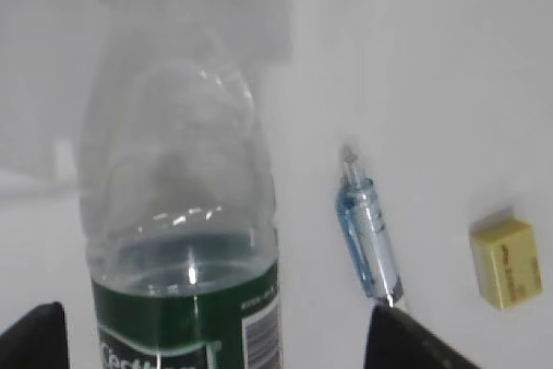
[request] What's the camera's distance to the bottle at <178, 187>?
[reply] Close to 0.191m.
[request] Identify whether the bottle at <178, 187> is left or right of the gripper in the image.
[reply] I'd say left.
